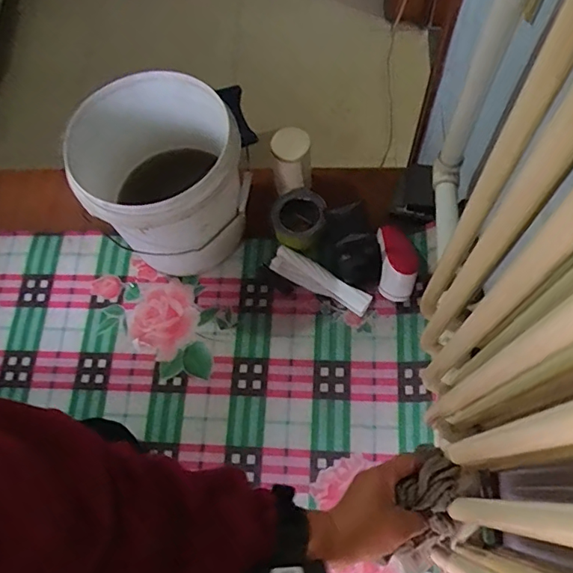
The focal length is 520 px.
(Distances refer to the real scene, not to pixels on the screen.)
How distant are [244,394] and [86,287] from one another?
1.125ft

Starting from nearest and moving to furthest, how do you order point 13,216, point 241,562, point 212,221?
1. point 241,562
2. point 212,221
3. point 13,216

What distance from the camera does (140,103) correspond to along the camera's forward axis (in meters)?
0.809

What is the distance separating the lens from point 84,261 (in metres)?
0.958

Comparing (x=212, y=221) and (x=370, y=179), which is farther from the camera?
(x=370, y=179)

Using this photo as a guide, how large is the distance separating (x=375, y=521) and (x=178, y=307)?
57.2 cm

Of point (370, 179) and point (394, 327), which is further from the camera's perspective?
point (370, 179)

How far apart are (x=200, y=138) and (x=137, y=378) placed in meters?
0.439

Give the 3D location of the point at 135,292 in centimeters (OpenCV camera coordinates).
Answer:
(-27.1, 1.0, 93.6)

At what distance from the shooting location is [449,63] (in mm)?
1036

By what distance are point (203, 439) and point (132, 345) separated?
20.7 centimetres

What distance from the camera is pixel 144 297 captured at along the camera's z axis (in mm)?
935

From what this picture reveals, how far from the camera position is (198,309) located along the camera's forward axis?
36.55 inches

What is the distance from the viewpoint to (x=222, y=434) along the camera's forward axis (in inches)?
33.30

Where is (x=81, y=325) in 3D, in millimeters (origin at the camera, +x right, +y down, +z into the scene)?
(-363, 69, 925)

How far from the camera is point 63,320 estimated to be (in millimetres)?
927

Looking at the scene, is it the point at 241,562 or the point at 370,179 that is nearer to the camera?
the point at 241,562

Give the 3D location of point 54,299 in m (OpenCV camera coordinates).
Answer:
(-0.409, 0.023, 0.924)

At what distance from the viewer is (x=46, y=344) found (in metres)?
0.925

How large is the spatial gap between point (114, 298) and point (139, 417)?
21.8 centimetres

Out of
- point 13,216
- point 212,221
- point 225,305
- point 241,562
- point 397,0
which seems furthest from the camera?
point 397,0

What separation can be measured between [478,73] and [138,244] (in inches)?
20.85

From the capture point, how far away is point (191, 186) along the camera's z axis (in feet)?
2.347
